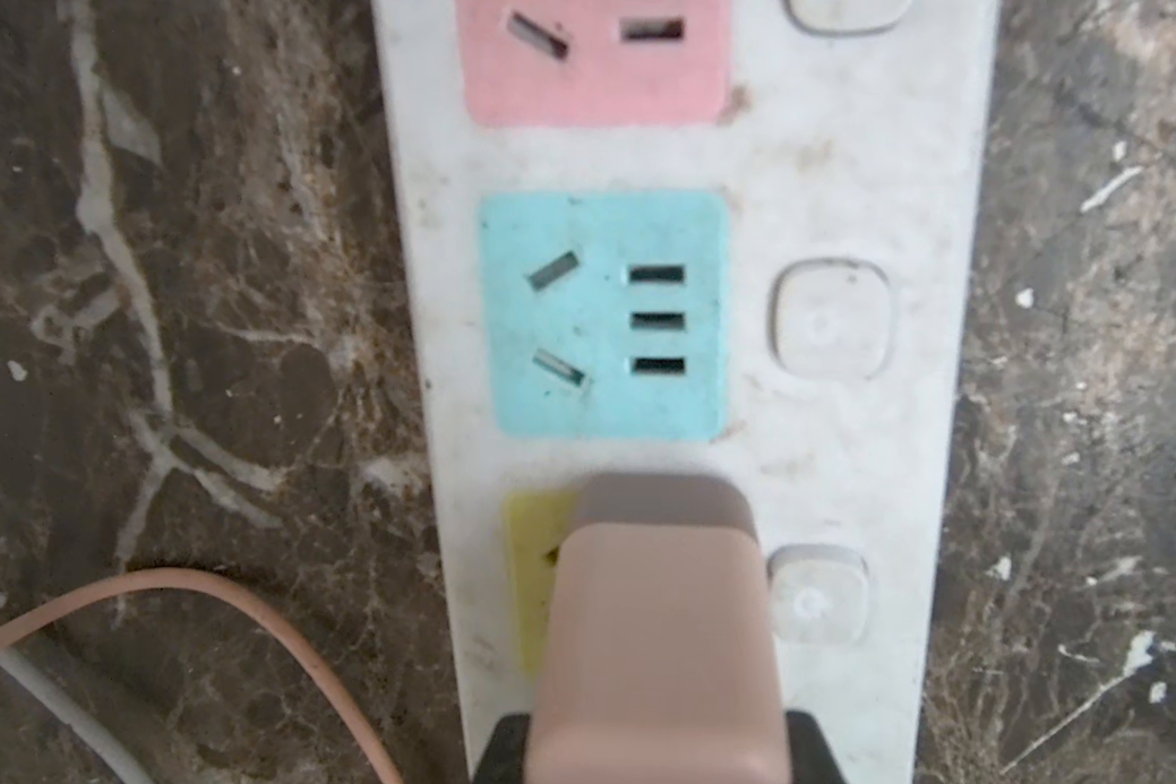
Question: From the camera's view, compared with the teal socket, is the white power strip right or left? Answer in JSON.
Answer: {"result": "right"}

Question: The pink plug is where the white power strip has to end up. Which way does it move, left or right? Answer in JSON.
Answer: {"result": "left"}

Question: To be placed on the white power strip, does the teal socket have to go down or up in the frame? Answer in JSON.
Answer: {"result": "up"}

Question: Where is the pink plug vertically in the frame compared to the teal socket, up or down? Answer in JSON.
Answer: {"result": "down"}

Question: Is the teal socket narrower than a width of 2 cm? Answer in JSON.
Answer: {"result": false}

